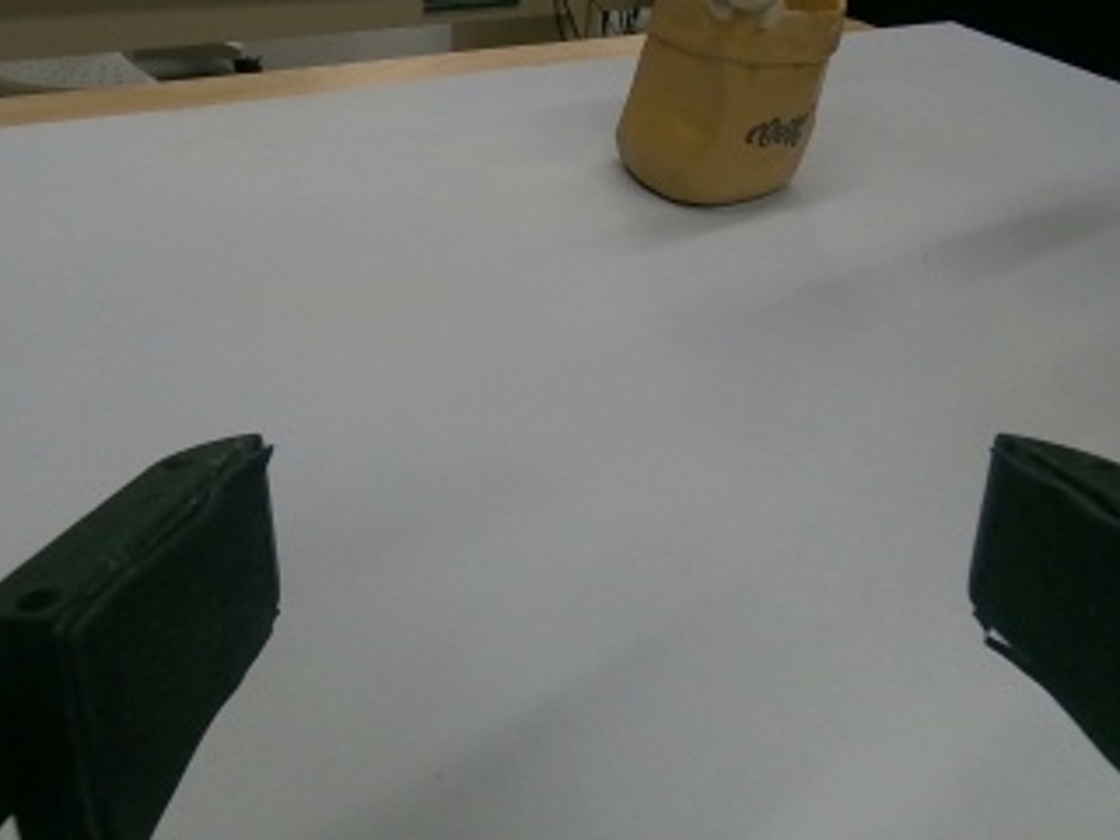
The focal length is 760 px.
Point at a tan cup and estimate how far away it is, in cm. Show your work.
Location: (726, 82)
Edge pixels: (639, 65), (814, 117)
Size in the image = √((814 − 639)² + (117 − 65)²) = 183 px
Actual size ≈ 7.6 cm
Distance from the camera = focal length × actual size ÷ size in the image = 760 × 7.6 ÷ 183 = 31.6 cm
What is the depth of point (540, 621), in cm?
16.6
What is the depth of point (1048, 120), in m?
0.458
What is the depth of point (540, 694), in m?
0.153
